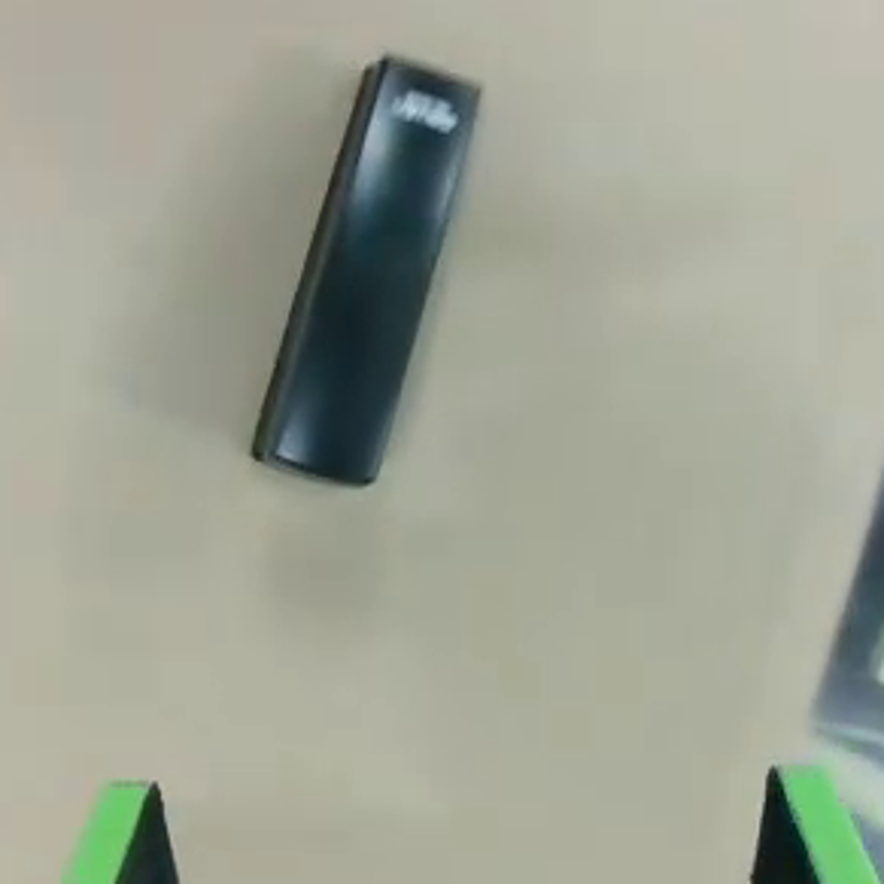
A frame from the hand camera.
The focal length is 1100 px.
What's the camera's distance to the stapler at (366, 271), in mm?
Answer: Roughly 268 millimeters.
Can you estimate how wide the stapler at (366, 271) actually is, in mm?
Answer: Roughly 31 millimeters.
